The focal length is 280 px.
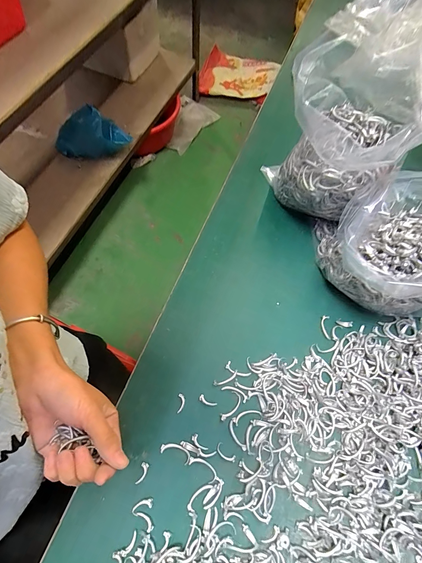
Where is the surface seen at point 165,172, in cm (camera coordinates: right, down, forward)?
(-21.9, -51.0, 139.3)

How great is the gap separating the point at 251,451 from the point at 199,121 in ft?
5.083

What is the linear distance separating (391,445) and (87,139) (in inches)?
47.31

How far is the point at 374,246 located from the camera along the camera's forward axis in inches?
12.02

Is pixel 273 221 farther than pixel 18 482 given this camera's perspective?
Yes

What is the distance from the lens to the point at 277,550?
23.8cm

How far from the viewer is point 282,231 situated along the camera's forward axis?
0.411 m

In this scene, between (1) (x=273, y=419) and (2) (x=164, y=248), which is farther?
(2) (x=164, y=248)

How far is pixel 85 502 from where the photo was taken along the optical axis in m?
0.243

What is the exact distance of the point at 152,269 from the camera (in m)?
1.139

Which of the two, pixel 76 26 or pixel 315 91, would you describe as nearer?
pixel 315 91

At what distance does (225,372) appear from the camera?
0.310m

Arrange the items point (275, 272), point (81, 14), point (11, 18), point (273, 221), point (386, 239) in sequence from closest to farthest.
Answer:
1. point (386, 239)
2. point (275, 272)
3. point (273, 221)
4. point (11, 18)
5. point (81, 14)

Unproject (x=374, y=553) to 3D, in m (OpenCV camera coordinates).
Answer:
(0.151, 0.252, 0.242)

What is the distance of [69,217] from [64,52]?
49.3 cm

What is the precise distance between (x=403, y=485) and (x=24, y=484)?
384mm

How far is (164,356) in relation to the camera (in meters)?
0.310

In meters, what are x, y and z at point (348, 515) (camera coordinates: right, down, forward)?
(0.133, 0.227, 0.255)

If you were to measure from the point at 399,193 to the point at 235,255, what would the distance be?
19.8cm

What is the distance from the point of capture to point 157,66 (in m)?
1.363

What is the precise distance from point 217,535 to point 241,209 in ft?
1.263

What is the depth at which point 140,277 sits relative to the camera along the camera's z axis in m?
1.115

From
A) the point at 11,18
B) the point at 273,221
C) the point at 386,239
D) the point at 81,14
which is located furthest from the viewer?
the point at 81,14
